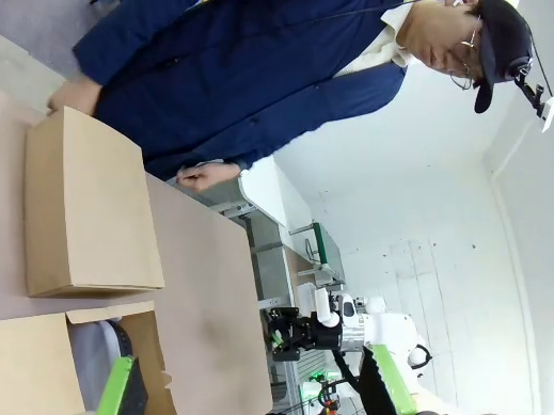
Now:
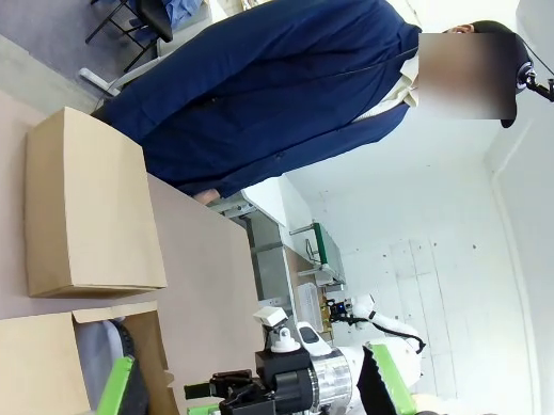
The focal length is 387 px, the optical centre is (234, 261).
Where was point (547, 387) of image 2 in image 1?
[546, 387]
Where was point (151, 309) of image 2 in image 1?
[147, 310]
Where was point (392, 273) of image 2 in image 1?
[392, 273]
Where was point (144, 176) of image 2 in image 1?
[143, 177]
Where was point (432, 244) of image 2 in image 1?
[432, 245]
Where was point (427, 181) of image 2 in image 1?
[427, 181]
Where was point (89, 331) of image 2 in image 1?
[85, 331]
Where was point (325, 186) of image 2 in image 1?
[324, 185]
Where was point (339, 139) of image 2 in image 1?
moved
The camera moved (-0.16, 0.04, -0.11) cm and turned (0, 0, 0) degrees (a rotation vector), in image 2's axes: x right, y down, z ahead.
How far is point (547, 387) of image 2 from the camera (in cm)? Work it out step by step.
Same point in image 1: (546, 387)
Lens distortion: too large to triangulate
Estimated depth ≈ 253.2 cm
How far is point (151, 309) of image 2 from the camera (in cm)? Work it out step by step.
Same point in image 1: (147, 310)
Lens distortion: small
Corrected for the turn = (147, 310) rotated by (0, 0, 0) degrees = (147, 310)
Parallax in x = 147 − 151 = -4 px, too small to triangulate
Estimated depth ≈ 55.8 cm
